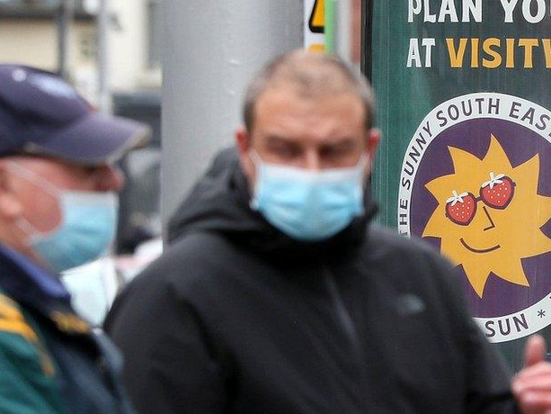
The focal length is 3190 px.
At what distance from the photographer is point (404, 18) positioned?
901 centimetres

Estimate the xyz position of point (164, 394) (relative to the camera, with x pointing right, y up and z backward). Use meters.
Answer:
(-0.19, -0.32, -5.50)

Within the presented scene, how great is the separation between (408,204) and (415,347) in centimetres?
325

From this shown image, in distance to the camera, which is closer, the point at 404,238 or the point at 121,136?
the point at 121,136

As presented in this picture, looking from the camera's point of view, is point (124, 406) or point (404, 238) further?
point (404, 238)

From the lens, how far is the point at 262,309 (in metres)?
5.62

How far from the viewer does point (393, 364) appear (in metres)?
5.70

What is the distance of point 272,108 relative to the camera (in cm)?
567

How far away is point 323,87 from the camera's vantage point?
18.6 feet

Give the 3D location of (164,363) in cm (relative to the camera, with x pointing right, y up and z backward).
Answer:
(-19, -27, -551)

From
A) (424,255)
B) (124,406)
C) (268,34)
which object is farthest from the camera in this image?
(268,34)

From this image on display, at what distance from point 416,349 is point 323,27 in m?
2.92

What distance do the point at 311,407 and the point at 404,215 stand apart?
3.53m

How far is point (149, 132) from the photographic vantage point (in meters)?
5.73

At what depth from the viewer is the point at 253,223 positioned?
570 centimetres

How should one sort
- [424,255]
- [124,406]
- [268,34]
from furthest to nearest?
[268,34] → [424,255] → [124,406]

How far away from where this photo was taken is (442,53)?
8951 mm

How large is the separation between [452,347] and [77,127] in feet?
3.76

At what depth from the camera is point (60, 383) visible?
15.2 ft

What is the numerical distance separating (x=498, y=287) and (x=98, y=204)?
13.1ft

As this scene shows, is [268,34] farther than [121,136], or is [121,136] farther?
[268,34]

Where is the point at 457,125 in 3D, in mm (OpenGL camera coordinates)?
(508, 228, -8934)

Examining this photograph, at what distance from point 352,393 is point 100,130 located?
0.84 m
